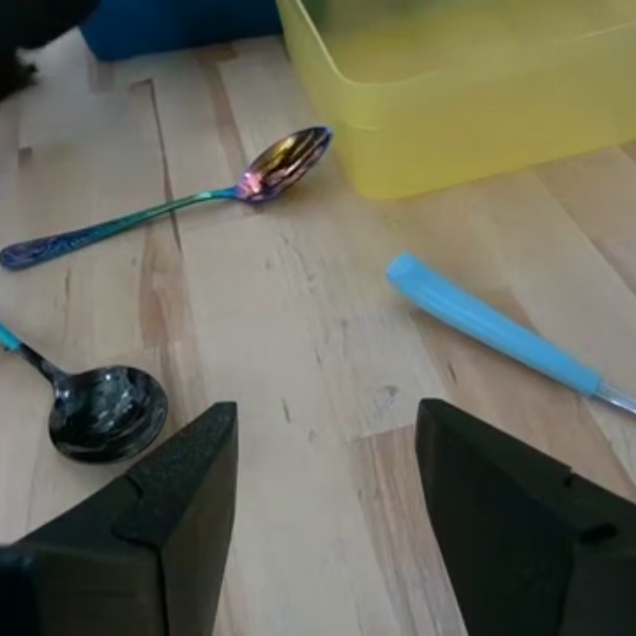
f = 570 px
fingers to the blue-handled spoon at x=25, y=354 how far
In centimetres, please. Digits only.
17.5

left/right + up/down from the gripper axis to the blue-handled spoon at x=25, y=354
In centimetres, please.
left: 11.7, then down: 3.9

